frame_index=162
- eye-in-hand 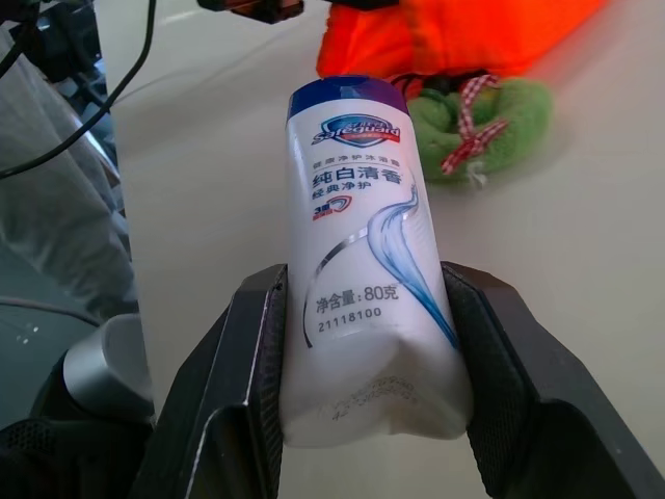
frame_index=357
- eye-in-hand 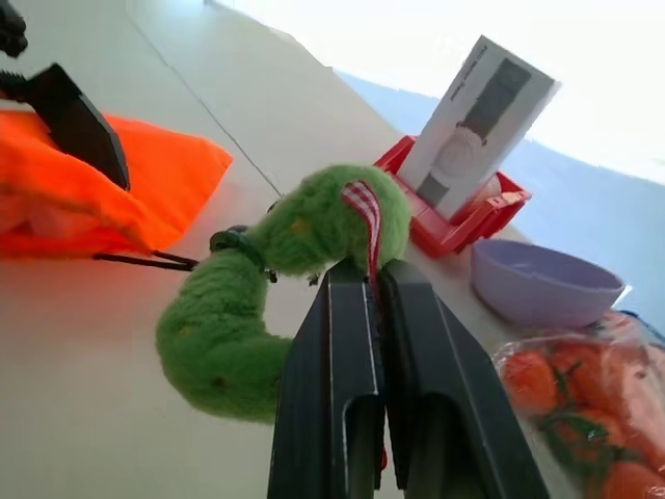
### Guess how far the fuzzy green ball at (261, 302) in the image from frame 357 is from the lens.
about 0.108 m

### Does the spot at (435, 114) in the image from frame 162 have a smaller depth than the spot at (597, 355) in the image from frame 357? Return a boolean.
true

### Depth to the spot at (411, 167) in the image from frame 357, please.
about 0.440 m

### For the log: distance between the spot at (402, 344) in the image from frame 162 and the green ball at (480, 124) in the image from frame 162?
about 0.153 m

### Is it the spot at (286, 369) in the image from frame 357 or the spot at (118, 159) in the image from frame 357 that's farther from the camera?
the spot at (118, 159) in the image from frame 357

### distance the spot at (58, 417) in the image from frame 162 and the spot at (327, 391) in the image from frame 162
about 0.355 m

